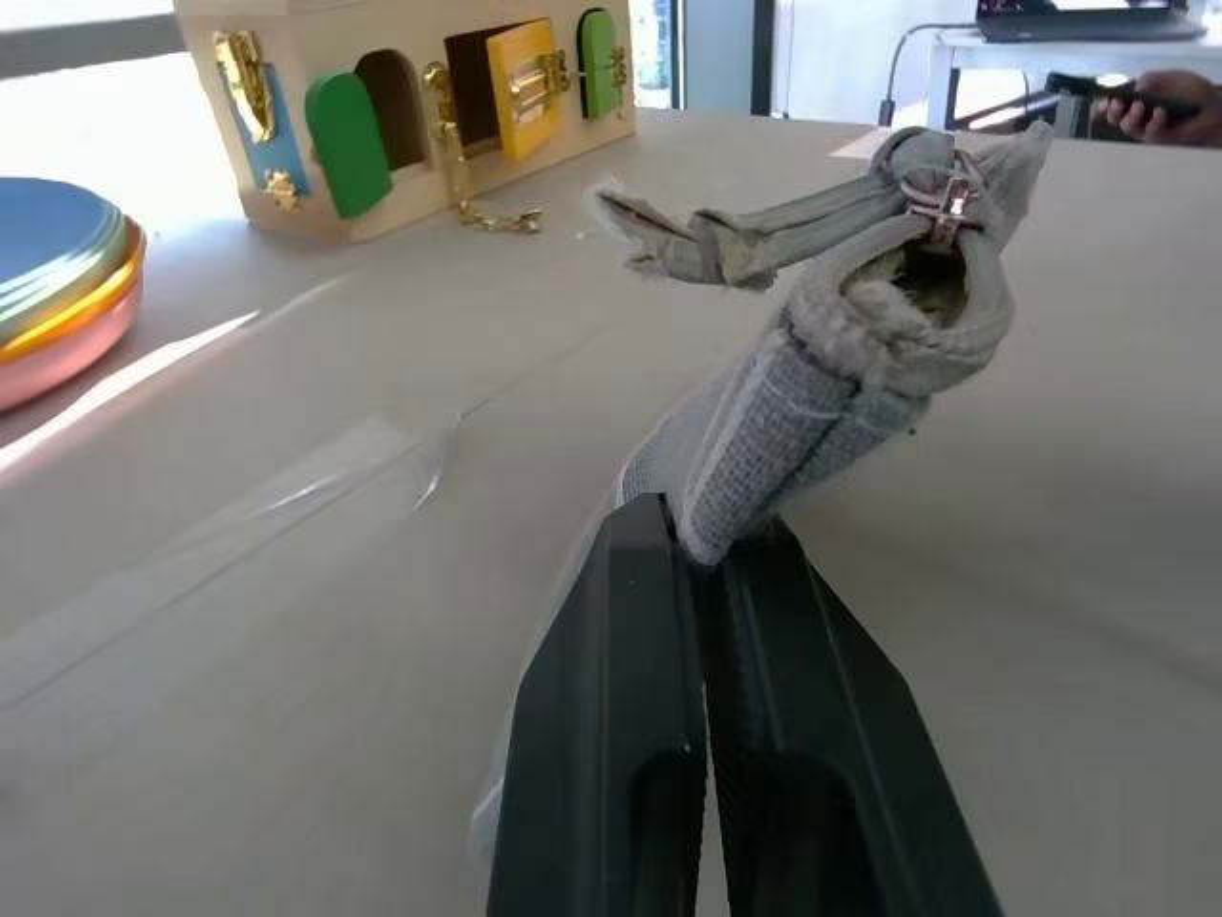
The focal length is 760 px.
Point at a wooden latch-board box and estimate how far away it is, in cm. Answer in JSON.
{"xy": [411, 98], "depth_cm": 45.0}
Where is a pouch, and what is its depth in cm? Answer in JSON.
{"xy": [842, 363], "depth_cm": 6.2}
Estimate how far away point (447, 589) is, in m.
0.198
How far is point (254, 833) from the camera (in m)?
0.144
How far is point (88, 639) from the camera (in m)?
0.191
